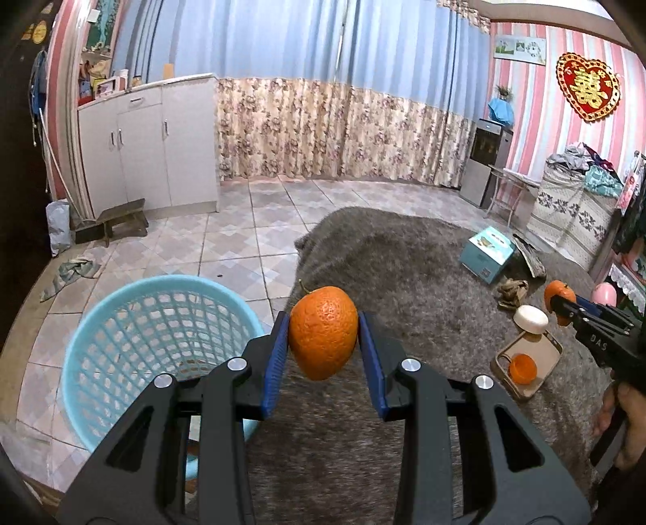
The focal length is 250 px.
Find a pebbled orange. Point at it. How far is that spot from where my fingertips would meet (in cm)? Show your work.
Where the fingertips would meet: pixel (322, 323), depth ≈ 13.1 cm
Pebbled orange: pixel (324, 321), depth ≈ 10.6 cm
Forward = object depth - fingertip depth = 10.6 - 13.1 = -2.5 cm
Right of the fingertips ≈ 0.1 cm
Down from the fingertips ≈ -0.7 cm
Straight-line distance = √(forward² + right² + down²) = √((-2.5)² + 0.1² + (-0.7)²) = 2.6 cm
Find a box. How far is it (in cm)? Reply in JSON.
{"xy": [487, 250], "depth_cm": 33.8}
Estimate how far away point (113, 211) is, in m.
1.171
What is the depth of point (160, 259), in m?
1.097
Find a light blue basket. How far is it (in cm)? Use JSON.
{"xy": [178, 325], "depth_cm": 31.5}
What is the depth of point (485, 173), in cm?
222.1
